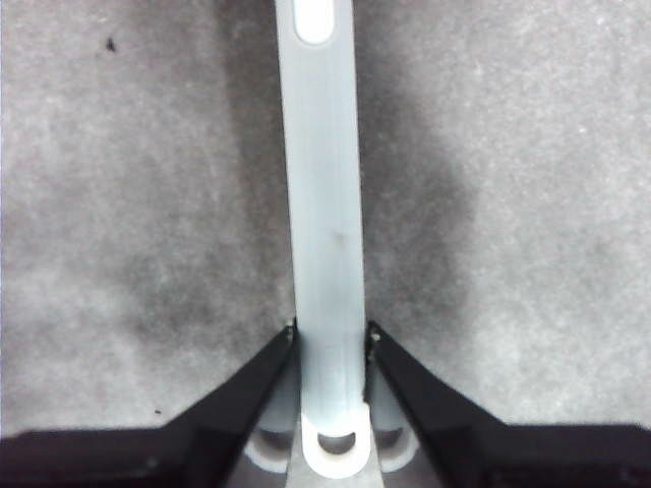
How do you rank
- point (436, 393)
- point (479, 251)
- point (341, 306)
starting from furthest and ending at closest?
point (479, 251), point (341, 306), point (436, 393)

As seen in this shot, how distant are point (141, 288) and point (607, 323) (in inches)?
5.38

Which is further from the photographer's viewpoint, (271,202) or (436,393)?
(271,202)

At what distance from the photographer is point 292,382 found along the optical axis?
0.368 ft

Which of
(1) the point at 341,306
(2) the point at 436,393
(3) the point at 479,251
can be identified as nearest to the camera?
(2) the point at 436,393

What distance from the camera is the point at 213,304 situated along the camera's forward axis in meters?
0.131

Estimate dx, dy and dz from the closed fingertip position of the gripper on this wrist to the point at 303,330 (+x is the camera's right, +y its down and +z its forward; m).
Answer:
(-0.007, -0.005, -0.015)

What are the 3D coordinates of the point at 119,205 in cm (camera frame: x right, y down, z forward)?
(-5.9, -1.1, 12.8)

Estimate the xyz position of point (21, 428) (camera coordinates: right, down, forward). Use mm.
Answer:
(-87, 52, 130)

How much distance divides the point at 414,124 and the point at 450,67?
0.062ft

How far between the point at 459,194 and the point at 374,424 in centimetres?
6.8

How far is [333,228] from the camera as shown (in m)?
0.112

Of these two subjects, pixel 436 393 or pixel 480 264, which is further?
pixel 480 264

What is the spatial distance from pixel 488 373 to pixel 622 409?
4.4 cm

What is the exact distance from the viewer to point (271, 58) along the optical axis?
0.128m

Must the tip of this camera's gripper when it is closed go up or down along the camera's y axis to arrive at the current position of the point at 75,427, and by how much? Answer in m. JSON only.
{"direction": "down", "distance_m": 0.025}

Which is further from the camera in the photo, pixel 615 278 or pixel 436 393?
pixel 615 278

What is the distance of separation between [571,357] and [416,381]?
0.070 metres

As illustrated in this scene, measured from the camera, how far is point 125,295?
129 mm

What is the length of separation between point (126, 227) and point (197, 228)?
1.9cm

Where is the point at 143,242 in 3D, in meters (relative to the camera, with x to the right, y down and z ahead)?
(-0.053, -0.001, 0.129)

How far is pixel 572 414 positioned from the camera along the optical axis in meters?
0.140

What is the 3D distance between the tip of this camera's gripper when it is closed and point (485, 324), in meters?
0.045

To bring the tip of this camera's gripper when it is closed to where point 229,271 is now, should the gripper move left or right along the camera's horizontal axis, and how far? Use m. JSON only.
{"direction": "left", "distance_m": 0.029}

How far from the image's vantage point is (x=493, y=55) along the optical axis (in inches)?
5.23

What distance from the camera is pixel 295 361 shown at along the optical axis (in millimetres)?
115

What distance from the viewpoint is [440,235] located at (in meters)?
0.135
